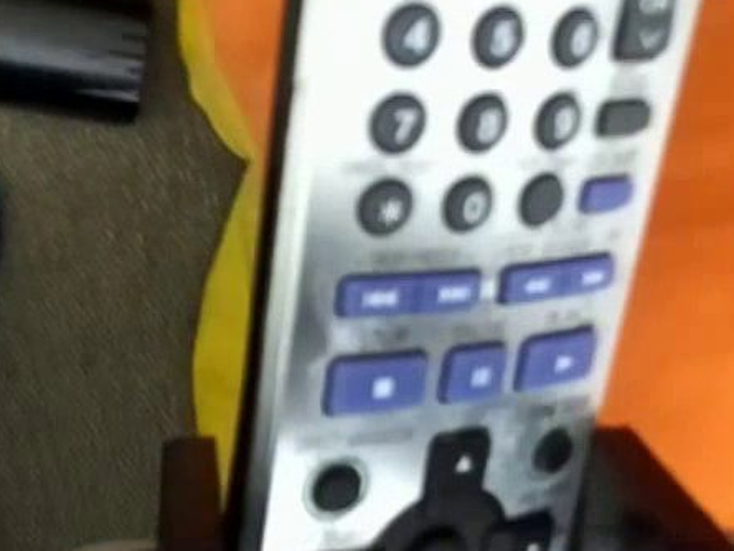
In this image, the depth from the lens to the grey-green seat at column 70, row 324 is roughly 432 mm.
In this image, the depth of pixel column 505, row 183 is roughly 150 mm.
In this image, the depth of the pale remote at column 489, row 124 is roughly 146 mm.
